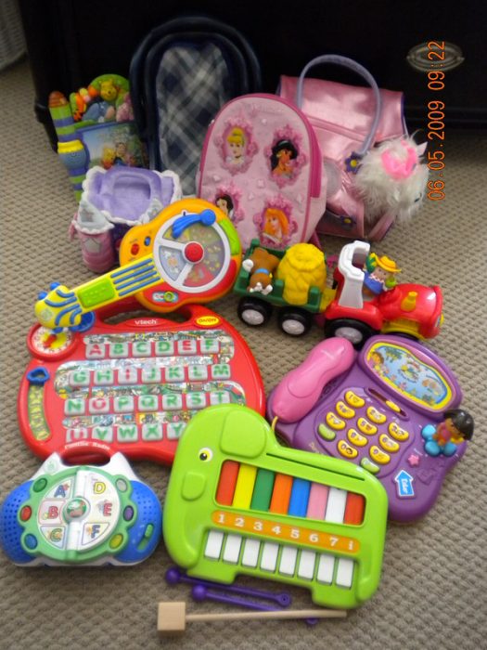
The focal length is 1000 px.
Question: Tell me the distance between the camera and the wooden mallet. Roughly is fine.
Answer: 116 cm.

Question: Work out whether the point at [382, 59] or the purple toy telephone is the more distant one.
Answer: The point at [382, 59].

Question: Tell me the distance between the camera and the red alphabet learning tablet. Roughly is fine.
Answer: 131 cm.

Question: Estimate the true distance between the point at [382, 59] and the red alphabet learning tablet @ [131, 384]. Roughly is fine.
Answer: 61 cm.

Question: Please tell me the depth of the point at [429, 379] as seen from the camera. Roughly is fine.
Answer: 131 cm.

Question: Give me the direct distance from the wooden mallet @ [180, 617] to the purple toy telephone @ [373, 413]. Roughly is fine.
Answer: 35 cm.

